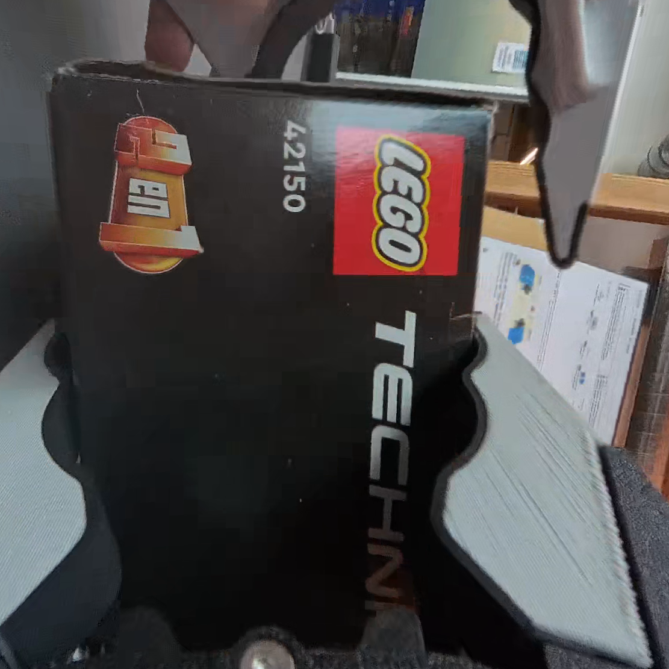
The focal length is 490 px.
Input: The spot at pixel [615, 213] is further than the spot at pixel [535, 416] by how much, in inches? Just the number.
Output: 105.9
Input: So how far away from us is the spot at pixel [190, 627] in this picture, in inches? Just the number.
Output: 4.0
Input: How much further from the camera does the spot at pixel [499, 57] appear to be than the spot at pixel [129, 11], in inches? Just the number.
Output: 152.5
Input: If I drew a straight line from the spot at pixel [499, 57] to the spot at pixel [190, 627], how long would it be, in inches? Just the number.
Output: 184.9
